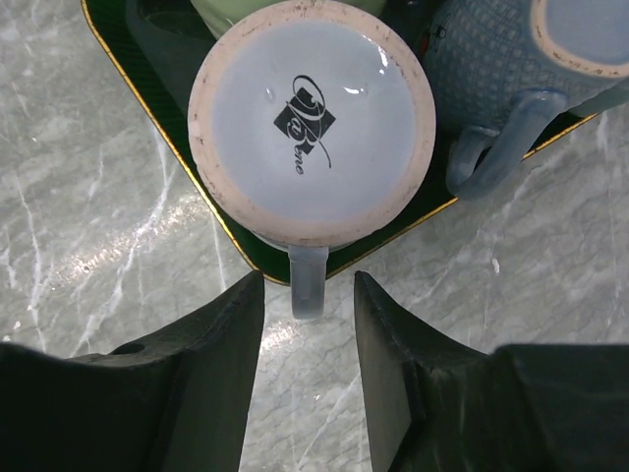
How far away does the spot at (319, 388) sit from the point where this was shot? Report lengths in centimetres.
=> About 22.8 cm from the camera.
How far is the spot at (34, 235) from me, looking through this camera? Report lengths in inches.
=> It's 8.2 in away.
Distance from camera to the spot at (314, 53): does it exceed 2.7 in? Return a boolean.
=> True
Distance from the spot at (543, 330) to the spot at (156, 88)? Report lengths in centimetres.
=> 25.1 cm or so.
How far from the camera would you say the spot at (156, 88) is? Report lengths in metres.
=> I'd estimate 0.188 m.
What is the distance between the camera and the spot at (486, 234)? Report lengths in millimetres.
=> That's 216 mm.
